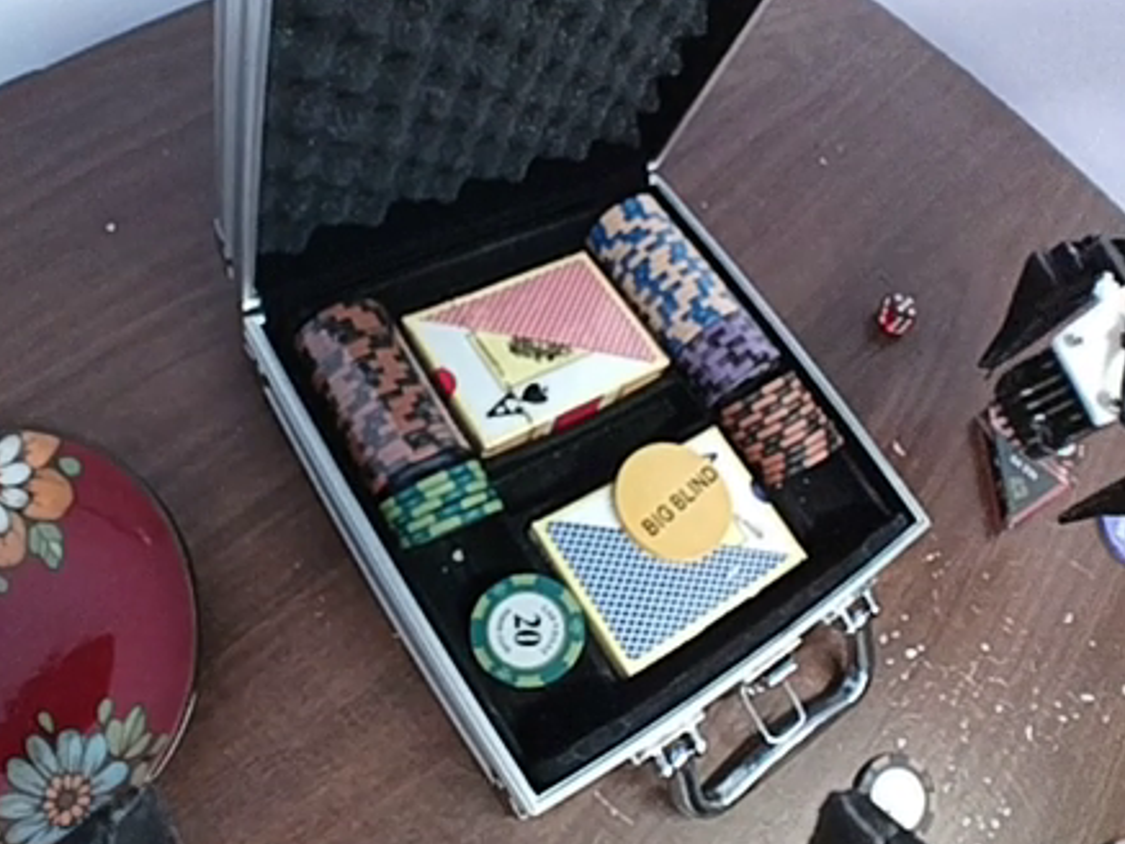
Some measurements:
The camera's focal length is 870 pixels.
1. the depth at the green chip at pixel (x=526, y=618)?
29 centimeters
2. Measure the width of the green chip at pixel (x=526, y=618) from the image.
4 centimeters
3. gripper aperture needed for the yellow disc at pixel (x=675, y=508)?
5 centimeters
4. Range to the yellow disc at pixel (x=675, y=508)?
31 centimeters
